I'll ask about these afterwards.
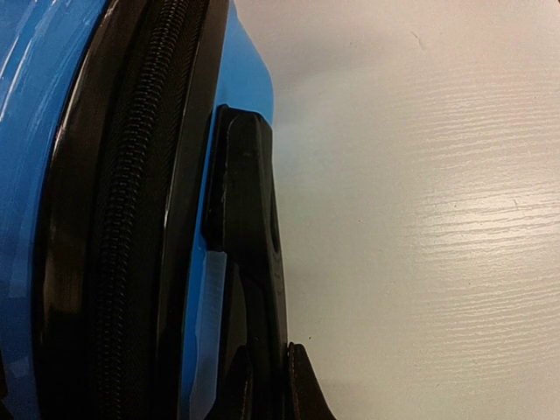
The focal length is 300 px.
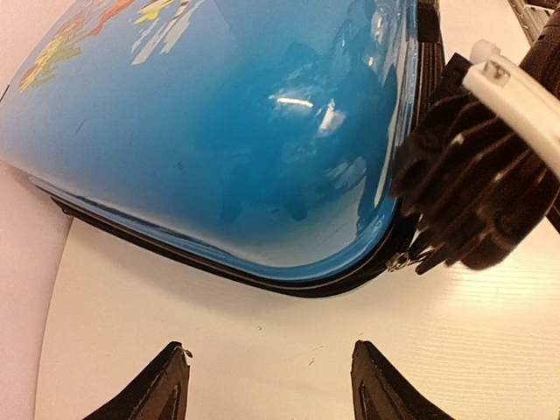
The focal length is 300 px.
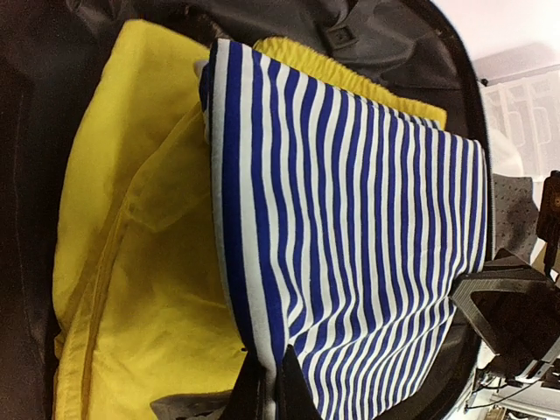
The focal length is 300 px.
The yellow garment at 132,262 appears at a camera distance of 0.129 m.
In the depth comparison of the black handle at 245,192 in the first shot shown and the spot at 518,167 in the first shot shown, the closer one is the black handle at 245,192 in the first shot shown.
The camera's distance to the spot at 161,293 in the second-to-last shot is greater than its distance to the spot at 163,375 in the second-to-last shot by 0.259 m.
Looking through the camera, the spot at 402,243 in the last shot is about 0.148 m away.
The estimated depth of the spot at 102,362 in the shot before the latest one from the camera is 0.318 m.
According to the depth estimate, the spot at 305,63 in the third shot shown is 0.166 m from the camera.
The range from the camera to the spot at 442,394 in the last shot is 0.235 m.
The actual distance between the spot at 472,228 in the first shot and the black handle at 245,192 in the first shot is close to 0.127 m.
